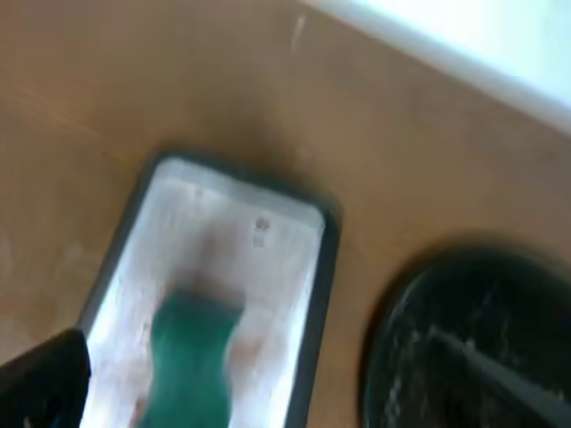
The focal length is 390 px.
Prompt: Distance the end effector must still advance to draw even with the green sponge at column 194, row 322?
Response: 6.7 in

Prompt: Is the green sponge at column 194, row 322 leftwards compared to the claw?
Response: yes

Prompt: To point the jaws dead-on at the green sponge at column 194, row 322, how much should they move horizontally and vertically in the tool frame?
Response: left by 2.0 in; down by 5.7 in

